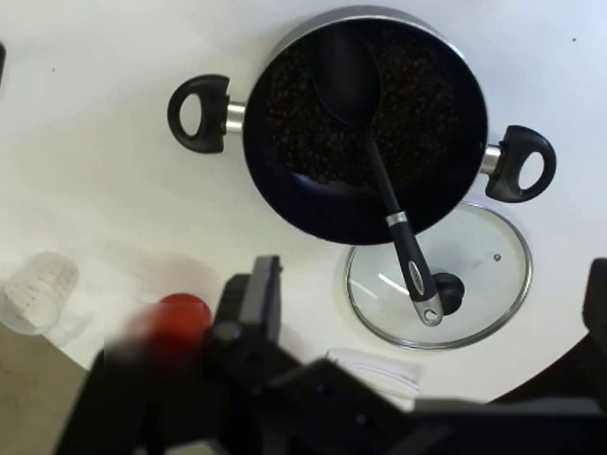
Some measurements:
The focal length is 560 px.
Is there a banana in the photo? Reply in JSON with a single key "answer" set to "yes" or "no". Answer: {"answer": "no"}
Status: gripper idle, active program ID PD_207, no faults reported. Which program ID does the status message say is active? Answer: PD_207
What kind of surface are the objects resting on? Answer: They are resting on a white tabletop.
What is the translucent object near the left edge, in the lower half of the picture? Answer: It is a translucent plastic cup lying on its side.
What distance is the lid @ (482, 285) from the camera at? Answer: That's 748 mm.
